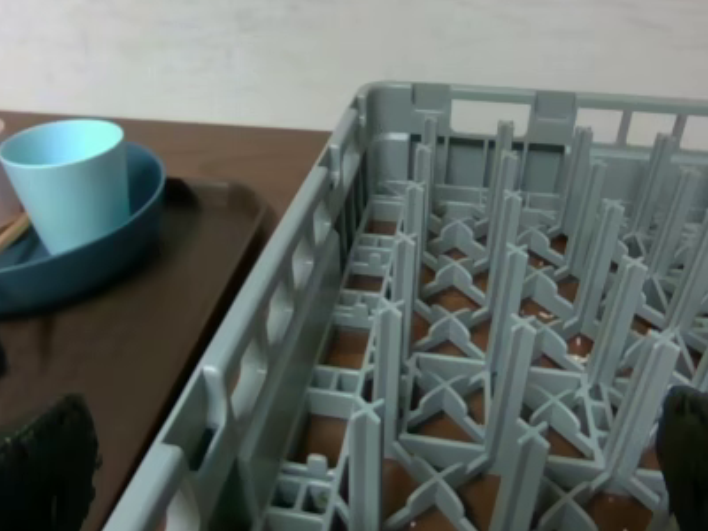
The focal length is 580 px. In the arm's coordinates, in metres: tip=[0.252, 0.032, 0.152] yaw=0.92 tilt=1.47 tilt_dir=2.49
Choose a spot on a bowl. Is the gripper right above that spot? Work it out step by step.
Bowl: pixel (36, 278)
Where the gripper would land: below the picture
Offset right in the picture: about -0.197 m
Offset up in the picture: about 0.213 m
Picture right, in the arm's axes = (cos(yaw), sin(yaw)) = (cos(0.92), sin(0.92)) = (0.606, 0.796)
Picture up, in the arm's axes = (-sin(yaw), cos(yaw)) = (-0.796, 0.606)
Move = offset right * picture right + offset up * picture up = -0.197 * (0.606, 0.796) + 0.213 * (-0.796, 0.606) = (-0.289, -0.028) m
New position = tip + move = (0.252, 0.032) + (-0.289, -0.028) = (-0.037, 0.004) m
Length of the move = sqrt((-0.289)^2 + (-0.028)^2) = 0.290 m
Lined up (within 0.02 m)? 0.290 >= 0.02, so no
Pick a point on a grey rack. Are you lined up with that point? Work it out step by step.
Grey rack: pixel (448, 377)
Where the gripper would land: below the picture
Offset right in the picture: about 0.042 m
Offset up in the picture: about 0.161 m
Picture right, in the arm's axes = (cos(yaw), sin(yaw)) = (cos(0.92), sin(0.92)) = (0.606, 0.796)
Picture up, in the arm's axes = (-sin(yaw), cos(yaw)) = (-0.796, 0.606)
Move = offset right * picture right + offset up * picture up = 0.042 * (0.606, 0.796) + 0.161 * (-0.796, 0.606) = (-0.103, 0.131) m
New position = tip + move = (0.252, 0.032) + (-0.103, 0.131) = (0.149, 0.163) m
Length of the move = sqrt((-0.103)^2 + 0.131^2) = 0.167 m
Lined up (within 0.02 m)? 0.167 >= 0.02, so no
